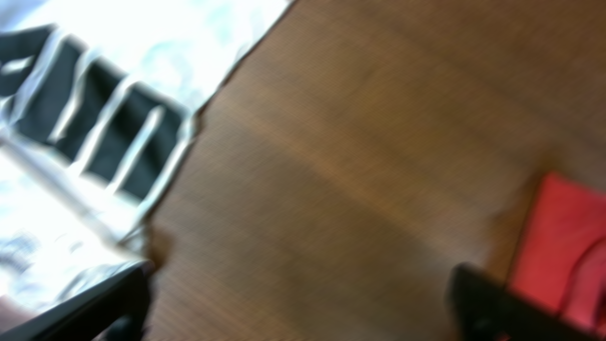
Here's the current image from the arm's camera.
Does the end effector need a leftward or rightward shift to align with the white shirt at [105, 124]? left
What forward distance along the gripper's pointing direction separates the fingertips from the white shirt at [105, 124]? 14.7 cm
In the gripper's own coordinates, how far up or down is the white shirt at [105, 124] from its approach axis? 0.4 cm up
